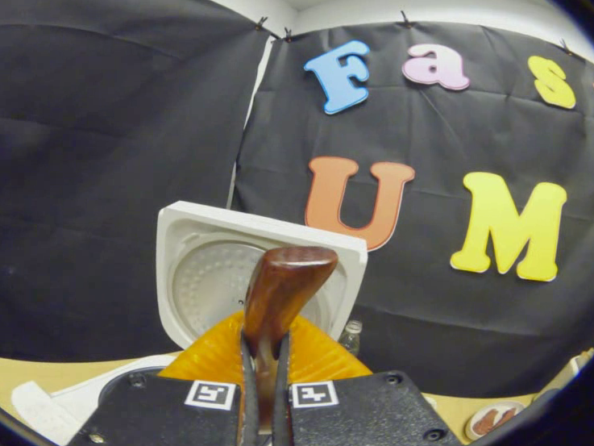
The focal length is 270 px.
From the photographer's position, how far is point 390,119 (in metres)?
0.788

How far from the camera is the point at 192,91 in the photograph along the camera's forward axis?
0.759 metres

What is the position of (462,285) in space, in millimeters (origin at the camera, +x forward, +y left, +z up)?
(601, -475, -204)

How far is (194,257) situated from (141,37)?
95.8 centimetres

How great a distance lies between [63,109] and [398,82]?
1162mm

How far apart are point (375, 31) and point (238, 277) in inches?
49.11

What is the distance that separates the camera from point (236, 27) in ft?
2.682

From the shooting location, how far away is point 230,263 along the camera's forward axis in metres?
0.254

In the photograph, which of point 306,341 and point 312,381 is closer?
point 312,381

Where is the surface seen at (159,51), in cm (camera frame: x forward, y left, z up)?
(62.7, 46.9, 70.4)

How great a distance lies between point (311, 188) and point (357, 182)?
161mm

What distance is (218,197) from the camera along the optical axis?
0.890m

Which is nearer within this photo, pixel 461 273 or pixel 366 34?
pixel 461 273

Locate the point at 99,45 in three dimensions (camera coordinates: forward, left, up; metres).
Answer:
(0.466, 0.644, 0.691)

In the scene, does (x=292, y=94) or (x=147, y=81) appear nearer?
(x=147, y=81)

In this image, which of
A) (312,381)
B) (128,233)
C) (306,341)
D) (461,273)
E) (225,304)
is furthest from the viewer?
(128,233)

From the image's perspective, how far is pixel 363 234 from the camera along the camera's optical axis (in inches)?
30.79

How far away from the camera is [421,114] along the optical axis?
73.6cm

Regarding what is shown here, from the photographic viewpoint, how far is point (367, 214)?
0.792 meters

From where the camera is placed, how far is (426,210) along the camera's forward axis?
2.297ft

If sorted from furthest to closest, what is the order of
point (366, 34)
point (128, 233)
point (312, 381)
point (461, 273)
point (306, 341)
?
point (366, 34)
point (128, 233)
point (461, 273)
point (306, 341)
point (312, 381)

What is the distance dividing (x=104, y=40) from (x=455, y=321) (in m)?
1.514

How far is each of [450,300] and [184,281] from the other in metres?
0.685
